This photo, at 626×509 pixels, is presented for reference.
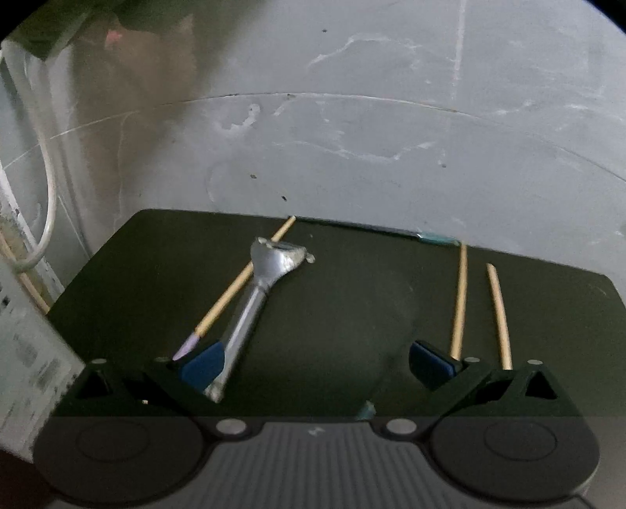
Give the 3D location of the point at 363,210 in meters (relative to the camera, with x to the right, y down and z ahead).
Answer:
(0.049, -0.062, 0.294)

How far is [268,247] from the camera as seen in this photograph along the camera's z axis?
25.7 centimetres

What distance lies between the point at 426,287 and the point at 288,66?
231mm

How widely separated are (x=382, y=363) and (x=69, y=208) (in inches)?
22.40

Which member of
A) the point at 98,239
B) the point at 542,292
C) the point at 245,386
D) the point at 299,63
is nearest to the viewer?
the point at 245,386

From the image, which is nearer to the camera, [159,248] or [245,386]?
[245,386]

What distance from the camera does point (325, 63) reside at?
201mm

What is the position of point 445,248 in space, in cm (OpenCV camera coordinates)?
(13.5, -2.2, 28.3)

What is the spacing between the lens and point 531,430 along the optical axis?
4.4 cm

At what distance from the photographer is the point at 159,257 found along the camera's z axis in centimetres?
27.2

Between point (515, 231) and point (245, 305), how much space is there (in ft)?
0.94

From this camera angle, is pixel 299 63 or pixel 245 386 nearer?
pixel 245 386

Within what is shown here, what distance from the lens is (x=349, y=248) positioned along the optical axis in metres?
0.28

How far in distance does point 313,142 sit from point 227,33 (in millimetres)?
138

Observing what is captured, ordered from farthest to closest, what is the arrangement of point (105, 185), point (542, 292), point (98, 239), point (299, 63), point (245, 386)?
point (98, 239) > point (105, 185) > point (542, 292) > point (299, 63) > point (245, 386)

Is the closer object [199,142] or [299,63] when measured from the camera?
[299,63]

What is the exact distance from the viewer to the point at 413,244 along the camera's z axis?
287 mm

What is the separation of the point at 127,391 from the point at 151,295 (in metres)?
0.20

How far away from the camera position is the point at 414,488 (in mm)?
37

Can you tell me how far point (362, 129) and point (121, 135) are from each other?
29.0 cm

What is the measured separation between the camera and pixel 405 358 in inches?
7.65

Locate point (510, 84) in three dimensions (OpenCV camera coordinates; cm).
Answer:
(16.8, -16.0, 17.0)

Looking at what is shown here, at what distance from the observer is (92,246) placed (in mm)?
444
